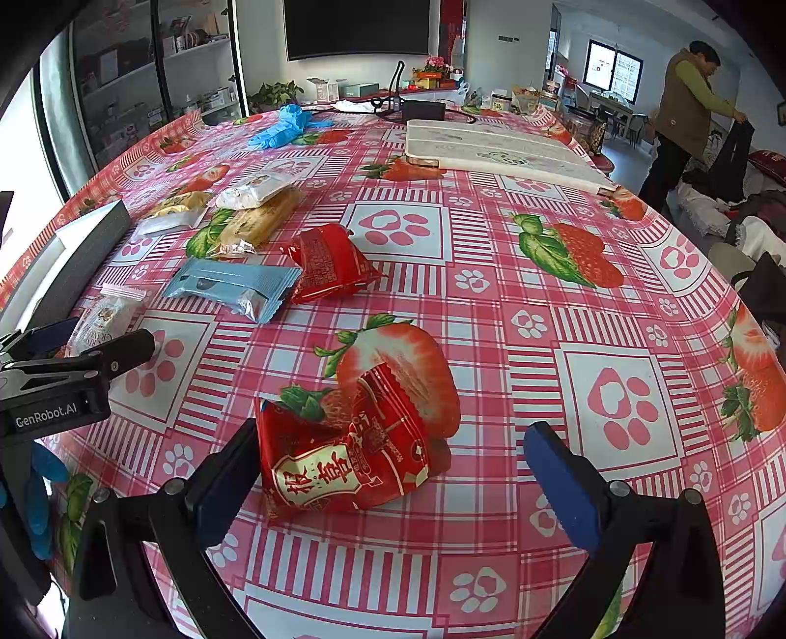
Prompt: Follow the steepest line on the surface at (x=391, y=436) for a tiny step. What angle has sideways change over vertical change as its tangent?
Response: Approximately 68 deg.

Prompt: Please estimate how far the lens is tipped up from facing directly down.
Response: Approximately 40 deg.

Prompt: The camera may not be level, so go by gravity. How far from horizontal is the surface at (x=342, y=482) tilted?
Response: Approximately 56 deg.

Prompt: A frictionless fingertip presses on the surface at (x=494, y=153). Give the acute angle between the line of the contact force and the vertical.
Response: Approximately 2 deg.

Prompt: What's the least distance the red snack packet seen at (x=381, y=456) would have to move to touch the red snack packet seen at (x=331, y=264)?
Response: Approximately 4.7 centimeters.

